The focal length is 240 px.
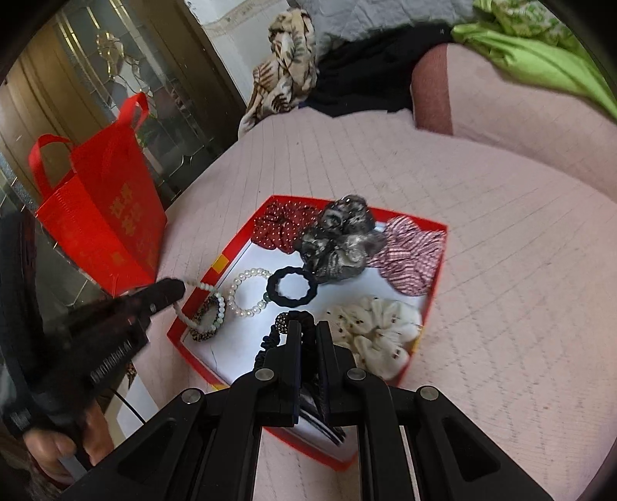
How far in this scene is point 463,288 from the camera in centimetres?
21.1

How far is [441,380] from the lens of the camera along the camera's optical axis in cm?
16.9

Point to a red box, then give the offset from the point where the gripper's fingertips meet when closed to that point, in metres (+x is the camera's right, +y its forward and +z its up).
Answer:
(231,254), offset (-0.105, 0.199, 0.052)

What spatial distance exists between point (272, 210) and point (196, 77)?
99.6cm

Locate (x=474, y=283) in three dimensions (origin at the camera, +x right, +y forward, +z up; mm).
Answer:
(184, 208, -19)

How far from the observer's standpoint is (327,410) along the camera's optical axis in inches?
2.53

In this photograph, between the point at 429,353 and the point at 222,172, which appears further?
the point at 222,172

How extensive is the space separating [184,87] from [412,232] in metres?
1.113

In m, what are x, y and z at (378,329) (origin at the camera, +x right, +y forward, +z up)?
(0.063, 0.191, -0.054)

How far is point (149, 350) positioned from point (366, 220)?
370mm

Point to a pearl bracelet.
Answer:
(247,293)

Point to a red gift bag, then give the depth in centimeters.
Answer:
(104, 216), 26.1 centimeters

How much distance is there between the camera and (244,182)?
1.625 ft

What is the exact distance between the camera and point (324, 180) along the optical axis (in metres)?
0.391

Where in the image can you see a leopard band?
(203, 333)

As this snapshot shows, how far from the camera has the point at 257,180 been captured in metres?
0.475

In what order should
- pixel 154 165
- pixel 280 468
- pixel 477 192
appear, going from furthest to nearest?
pixel 154 165 > pixel 477 192 > pixel 280 468

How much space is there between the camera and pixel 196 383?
0.801 ft

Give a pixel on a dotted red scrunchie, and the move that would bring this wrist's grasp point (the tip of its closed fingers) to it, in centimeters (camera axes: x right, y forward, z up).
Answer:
[284, 227], offset (-2.8, 17.6, 8.5)

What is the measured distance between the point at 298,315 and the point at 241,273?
0.201 m

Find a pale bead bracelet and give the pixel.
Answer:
(221, 305)

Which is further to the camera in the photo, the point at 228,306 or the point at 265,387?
the point at 228,306

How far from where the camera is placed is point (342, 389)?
2.77 inches
